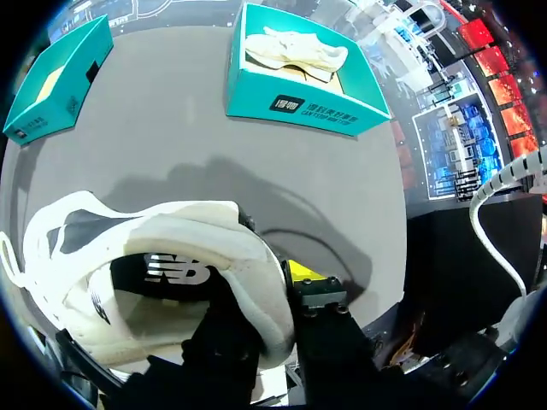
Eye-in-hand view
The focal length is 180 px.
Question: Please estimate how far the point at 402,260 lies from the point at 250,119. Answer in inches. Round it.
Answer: 27

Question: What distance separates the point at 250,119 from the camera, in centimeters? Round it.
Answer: 36

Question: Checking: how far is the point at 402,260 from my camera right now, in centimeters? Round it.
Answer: 53

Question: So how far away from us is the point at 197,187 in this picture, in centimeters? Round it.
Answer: 31

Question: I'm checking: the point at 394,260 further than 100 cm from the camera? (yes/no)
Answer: No

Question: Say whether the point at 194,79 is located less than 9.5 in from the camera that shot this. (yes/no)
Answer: No

